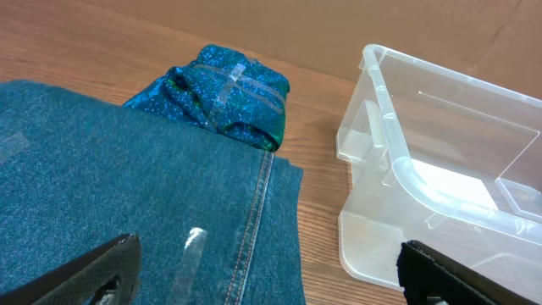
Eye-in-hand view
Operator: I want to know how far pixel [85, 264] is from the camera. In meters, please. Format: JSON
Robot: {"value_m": 0.069}
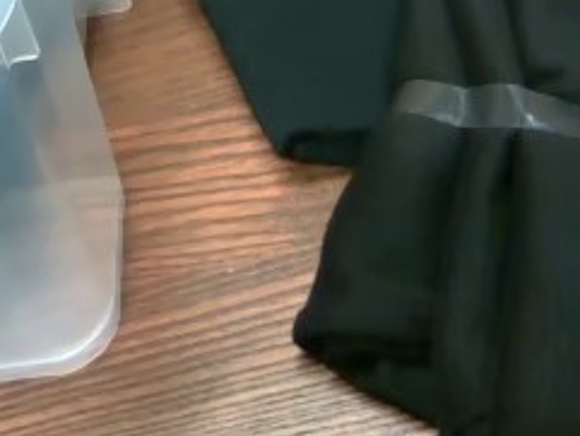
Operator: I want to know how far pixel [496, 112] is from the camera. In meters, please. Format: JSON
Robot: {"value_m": 0.218}
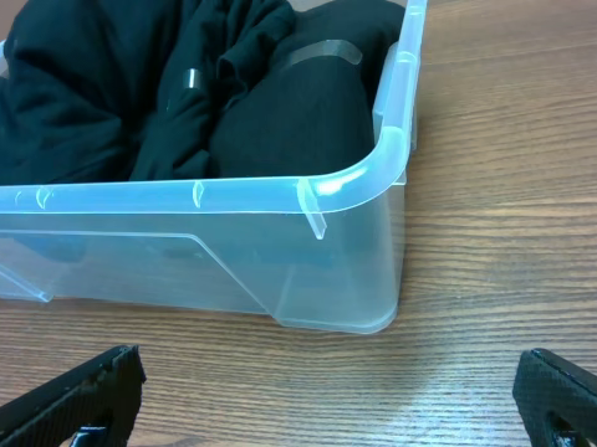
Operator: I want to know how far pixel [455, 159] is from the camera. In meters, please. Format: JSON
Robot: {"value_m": 0.313}
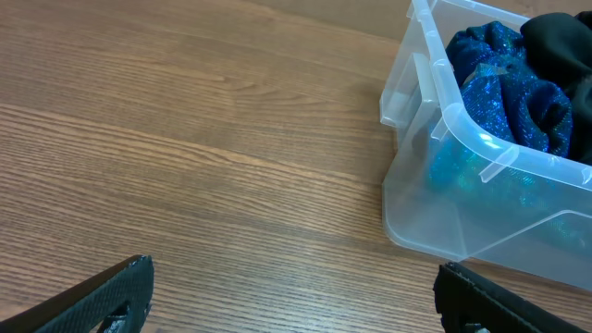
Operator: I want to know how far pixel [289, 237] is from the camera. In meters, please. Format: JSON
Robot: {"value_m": 0.248}
